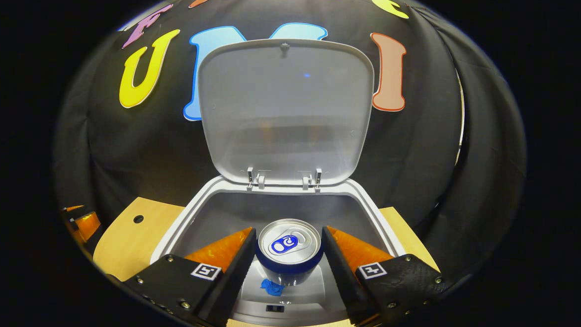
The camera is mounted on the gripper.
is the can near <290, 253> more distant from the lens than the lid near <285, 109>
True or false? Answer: false
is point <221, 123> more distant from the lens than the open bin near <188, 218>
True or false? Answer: true
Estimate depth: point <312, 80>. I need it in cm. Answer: 14.1cm
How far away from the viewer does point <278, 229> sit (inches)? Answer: 5.3in
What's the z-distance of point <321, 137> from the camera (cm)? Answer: 17.8cm
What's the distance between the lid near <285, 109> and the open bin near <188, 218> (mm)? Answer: 172mm
